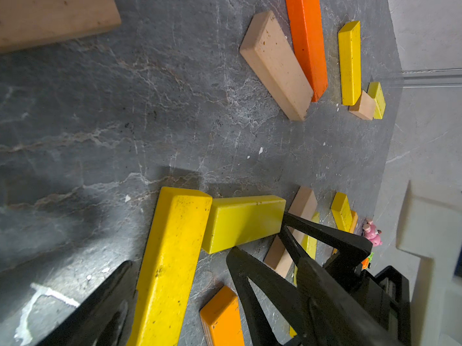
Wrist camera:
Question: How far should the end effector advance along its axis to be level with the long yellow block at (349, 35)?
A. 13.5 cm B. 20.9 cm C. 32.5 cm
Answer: B

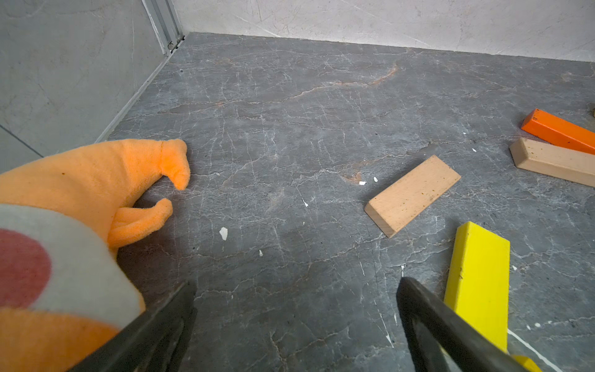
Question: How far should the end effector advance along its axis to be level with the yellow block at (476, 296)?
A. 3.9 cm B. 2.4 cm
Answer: B

